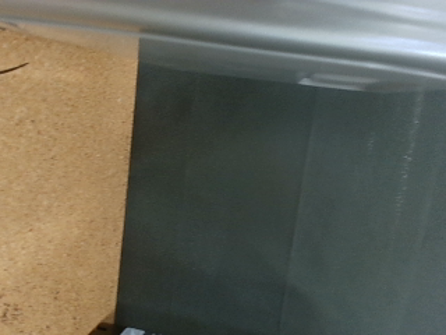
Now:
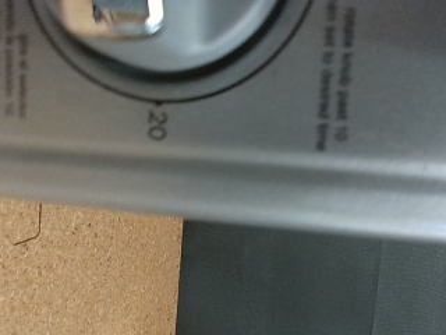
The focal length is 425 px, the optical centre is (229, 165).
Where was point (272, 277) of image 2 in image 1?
[209, 195]
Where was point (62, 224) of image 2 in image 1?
[6, 113]
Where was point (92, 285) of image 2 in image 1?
[36, 176]
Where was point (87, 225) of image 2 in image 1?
[30, 121]
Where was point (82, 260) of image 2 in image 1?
[26, 151]
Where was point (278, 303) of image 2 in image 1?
[213, 219]
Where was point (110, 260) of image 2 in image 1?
[54, 159]
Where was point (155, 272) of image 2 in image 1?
[100, 184]
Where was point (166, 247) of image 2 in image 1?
[112, 164]
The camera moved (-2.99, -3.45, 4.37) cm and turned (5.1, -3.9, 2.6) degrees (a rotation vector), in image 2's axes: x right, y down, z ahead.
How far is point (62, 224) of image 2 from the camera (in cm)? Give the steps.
In image 1: (6, 113)
Lens distortion: small
Without the rotation = (6, 113) rotated by (-5.1, 3.9, -2.6) degrees = (42, 161)
Parallax in y = 161 − 224 = -63 px
Pixels from centre = 161 − 165 = -4 px
Depth = (focal length × move down − pixels from centre × move ahead) ÷ parallax = (425 × (-3.45) − (-4) × 4.37) ÷ (-63) = (-1466.25 − (-17.48)) ÷ (-63) = -1448.77 ÷ (-63) = 23.0 cm
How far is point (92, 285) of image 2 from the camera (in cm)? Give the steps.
In image 1: (36, 176)
Lens distortion: small
Without the rotation = (36, 176) rotated by (-5.1, 3.9, -2.6) degrees = (70, 221)
Parallax in y = 221 − 285 = -64 px
Pixels from centre = 221 − 165 = 56 px
Depth = (focal length × move down − pixels from centre × move ahead) ÷ parallax = (425 × (-3.45) − 56 × 4.37) ÷ (-64) = (-1466.25 − 244.72) ÷ (-64) = -1710.97 ÷ (-64) = 26.7 cm
